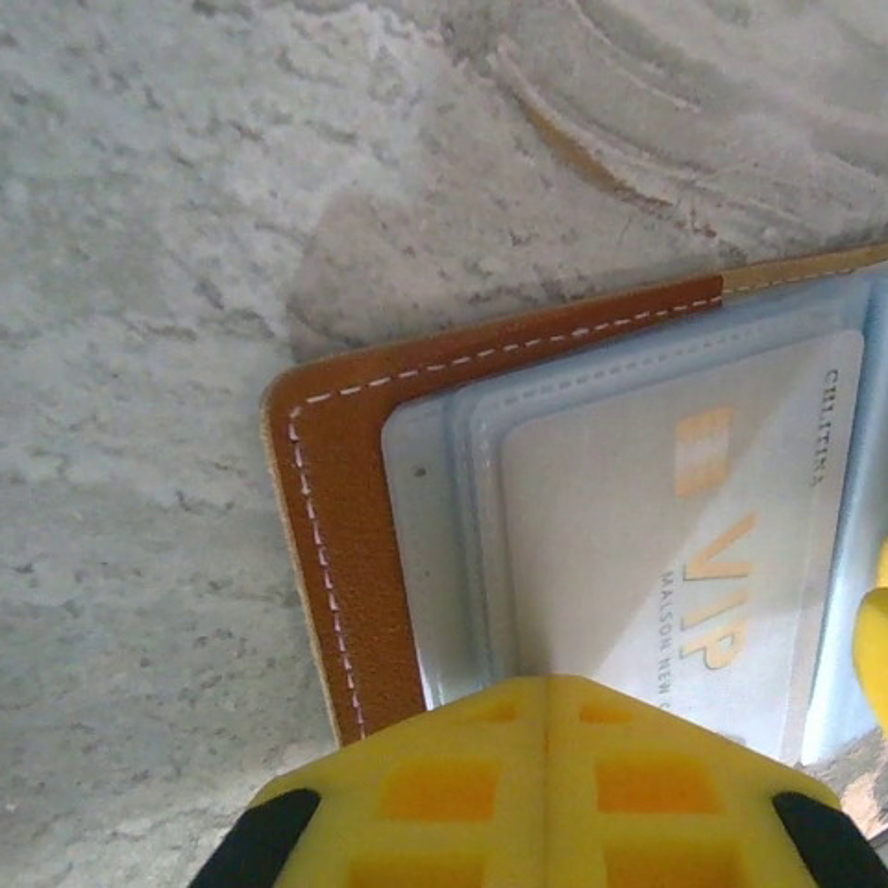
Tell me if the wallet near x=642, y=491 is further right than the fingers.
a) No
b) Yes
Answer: b
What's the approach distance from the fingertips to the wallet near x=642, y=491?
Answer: 0.010 meters
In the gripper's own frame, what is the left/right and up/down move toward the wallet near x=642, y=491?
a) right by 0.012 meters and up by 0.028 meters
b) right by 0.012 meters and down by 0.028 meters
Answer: a
